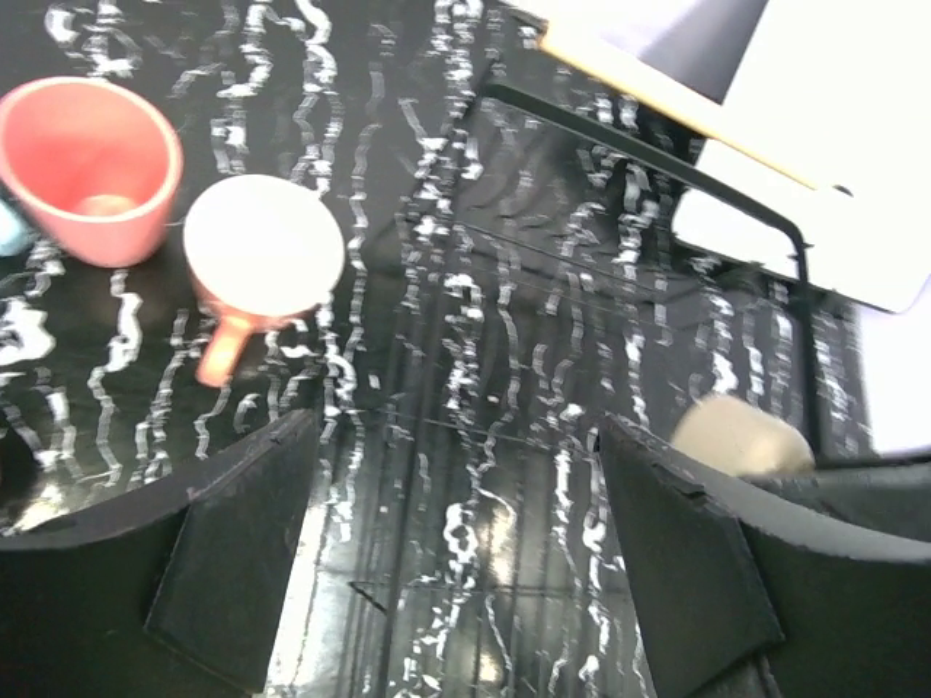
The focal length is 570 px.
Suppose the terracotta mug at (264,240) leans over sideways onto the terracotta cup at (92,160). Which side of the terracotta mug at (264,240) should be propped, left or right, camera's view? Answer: left
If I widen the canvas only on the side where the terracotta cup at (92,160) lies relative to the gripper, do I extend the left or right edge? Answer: left
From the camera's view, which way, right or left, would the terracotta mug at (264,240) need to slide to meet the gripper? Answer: right
